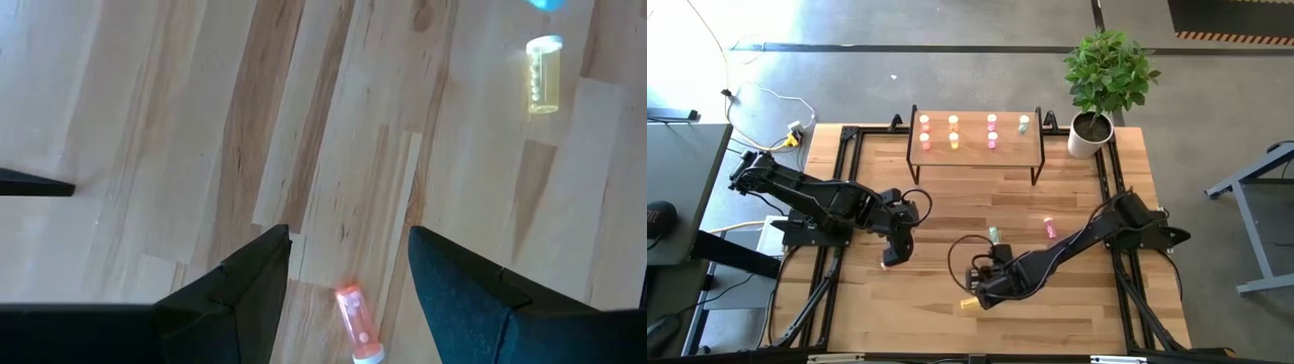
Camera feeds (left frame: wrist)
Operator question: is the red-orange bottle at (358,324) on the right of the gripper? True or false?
true
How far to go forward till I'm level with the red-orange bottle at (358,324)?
about 5.2 in
